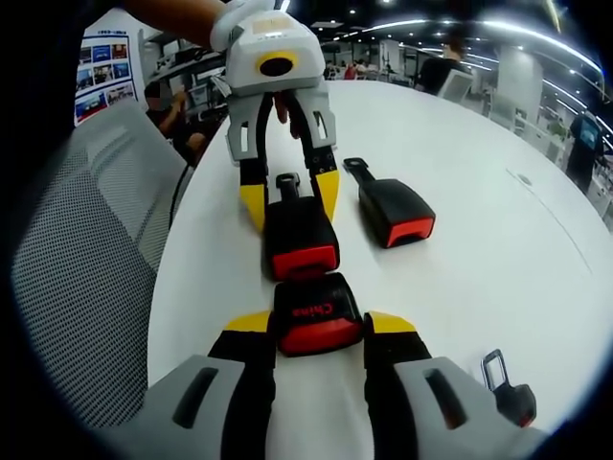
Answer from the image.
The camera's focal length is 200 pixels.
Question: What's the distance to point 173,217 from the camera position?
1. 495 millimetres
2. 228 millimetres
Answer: 2

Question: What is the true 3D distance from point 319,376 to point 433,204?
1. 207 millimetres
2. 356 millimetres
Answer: 1

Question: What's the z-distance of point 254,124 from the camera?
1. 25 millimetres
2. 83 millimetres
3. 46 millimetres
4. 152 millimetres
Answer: 4

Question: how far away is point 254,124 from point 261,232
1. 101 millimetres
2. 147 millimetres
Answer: 1

